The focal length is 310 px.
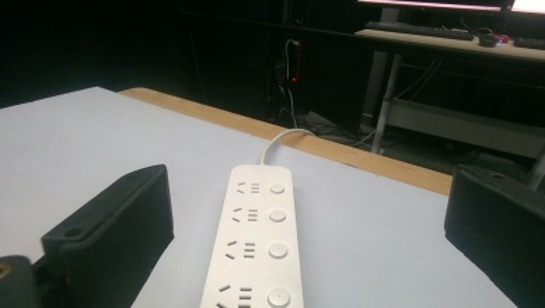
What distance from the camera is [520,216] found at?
68 mm

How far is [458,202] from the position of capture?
0.09m

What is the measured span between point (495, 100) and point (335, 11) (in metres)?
1.05

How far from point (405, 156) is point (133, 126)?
1852mm

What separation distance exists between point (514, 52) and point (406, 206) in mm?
992

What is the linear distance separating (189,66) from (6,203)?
4.599ft

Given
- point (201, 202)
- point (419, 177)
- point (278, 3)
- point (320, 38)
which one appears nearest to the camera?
point (201, 202)

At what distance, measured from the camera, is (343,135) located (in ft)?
7.10

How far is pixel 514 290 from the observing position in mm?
70

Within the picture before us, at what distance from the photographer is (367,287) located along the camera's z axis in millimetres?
250

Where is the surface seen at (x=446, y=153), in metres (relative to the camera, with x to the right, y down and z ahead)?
(1.189, -0.005, 2.059)

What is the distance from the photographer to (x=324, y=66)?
2.02m

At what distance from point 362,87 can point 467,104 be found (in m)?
0.59

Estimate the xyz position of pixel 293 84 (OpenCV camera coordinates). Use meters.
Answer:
(0.155, -0.504, 2.219)

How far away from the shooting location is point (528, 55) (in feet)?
3.08

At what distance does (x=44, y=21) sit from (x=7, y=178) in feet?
2.63

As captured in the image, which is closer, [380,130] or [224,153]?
[224,153]

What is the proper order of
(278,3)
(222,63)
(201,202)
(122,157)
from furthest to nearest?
(222,63), (278,3), (122,157), (201,202)

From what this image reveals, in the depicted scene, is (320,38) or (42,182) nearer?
(42,182)

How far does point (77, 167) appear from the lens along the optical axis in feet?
1.25

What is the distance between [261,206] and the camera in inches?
11.28

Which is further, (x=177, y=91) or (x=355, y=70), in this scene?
(x=355, y=70)

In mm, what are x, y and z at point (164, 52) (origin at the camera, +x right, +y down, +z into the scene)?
(-507, -479, 1440)
